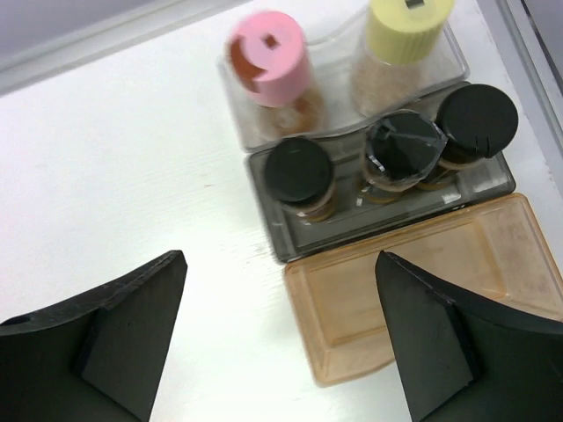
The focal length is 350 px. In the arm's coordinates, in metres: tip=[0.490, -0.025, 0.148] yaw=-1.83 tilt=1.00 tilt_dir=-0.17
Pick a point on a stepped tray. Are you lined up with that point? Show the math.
Stepped tray: at (269, 230)
Where the gripper would land if lowered vertically: (298, 258)
Error right in the image ≈ -0.018 m
Error up in the image ≈ 0.019 m
Image right, in the arm's axes = (cos(yaw), sin(yaw)) = (cos(-1.83), sin(-1.83)) = (-0.256, -0.967)
Image up, in the arm's axes = (-sin(yaw), cos(yaw)) = (0.967, -0.256)
Move = error right * image right + error up * image up = -0.018 * (-0.256, -0.967) + 0.019 * (0.967, -0.256) = (0.023, 0.013) m
Goal = tip + move = (0.490, -0.025) + (0.023, 0.013) = (0.513, -0.012) m
Length of the move = sqrt(0.023^2 + 0.013^2) = 0.026 m
Lined up (within 0.02 m)? 0.026 >= 0.02, so no
